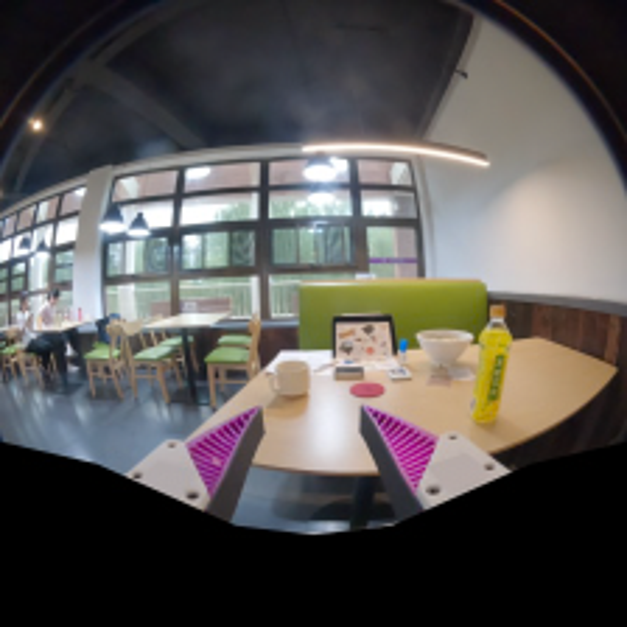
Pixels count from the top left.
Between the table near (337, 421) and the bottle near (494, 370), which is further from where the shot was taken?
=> table
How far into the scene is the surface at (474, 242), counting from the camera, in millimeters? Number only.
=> 1906
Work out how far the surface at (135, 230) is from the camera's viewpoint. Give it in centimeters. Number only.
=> 223.7
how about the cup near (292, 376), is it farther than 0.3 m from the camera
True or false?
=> true
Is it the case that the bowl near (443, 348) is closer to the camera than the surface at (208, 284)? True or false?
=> true
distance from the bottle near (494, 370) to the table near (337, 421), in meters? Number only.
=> 0.315
